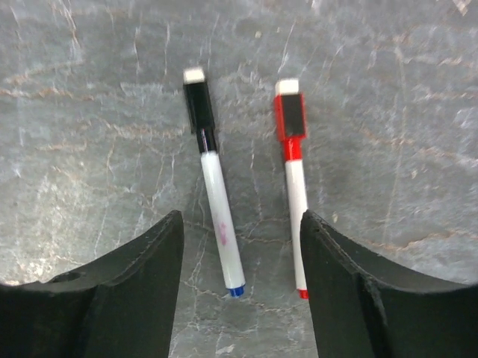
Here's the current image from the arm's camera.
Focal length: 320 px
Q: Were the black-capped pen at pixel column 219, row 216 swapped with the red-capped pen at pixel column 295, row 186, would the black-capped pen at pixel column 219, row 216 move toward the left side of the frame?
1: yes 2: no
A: 2
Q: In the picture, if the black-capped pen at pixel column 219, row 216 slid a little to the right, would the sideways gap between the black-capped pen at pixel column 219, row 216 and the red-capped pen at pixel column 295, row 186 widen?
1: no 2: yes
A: 1
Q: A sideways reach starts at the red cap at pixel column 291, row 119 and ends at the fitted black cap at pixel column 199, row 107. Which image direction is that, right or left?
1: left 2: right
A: 1
